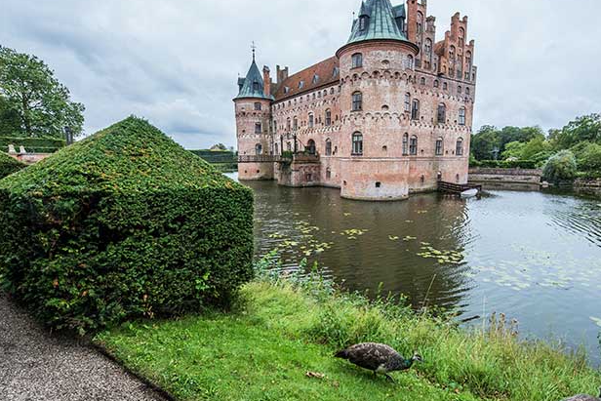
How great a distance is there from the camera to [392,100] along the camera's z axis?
22610mm

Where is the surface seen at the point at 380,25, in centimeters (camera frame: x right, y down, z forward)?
(555, -1193, 2180)

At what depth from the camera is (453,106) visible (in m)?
28.9

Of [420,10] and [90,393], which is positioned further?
[420,10]

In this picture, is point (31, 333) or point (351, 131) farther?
point (351, 131)

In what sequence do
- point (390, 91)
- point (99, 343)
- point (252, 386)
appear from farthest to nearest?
point (390, 91) > point (99, 343) > point (252, 386)

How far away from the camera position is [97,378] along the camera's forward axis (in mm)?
3642

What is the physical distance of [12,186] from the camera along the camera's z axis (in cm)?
495

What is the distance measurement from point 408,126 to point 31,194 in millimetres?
24334

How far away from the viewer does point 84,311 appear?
14.0 feet

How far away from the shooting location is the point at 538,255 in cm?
1086

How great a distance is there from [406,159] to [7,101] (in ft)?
133

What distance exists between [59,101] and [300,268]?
42.9m

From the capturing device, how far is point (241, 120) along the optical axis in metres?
39.4

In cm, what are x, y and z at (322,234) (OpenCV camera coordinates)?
(95, 139, 1333)

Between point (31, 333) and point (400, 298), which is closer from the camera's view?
point (31, 333)

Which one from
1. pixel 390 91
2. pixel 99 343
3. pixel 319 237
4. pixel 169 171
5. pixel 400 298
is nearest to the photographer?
pixel 99 343

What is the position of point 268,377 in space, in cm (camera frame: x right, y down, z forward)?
(-33, 192, 359)

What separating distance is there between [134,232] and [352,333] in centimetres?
333

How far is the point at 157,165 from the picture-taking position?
16.4ft

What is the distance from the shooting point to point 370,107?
75.3 feet

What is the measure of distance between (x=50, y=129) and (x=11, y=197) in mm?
43235

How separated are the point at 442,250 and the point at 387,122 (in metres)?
13.8
